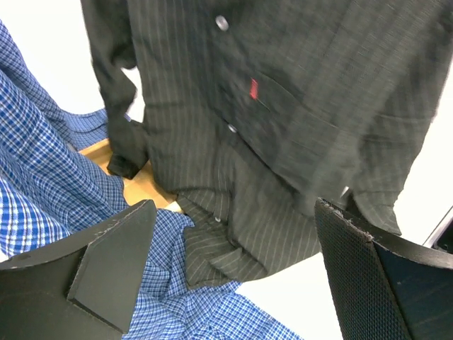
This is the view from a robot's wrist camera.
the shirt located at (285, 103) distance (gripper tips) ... 19 centimeters
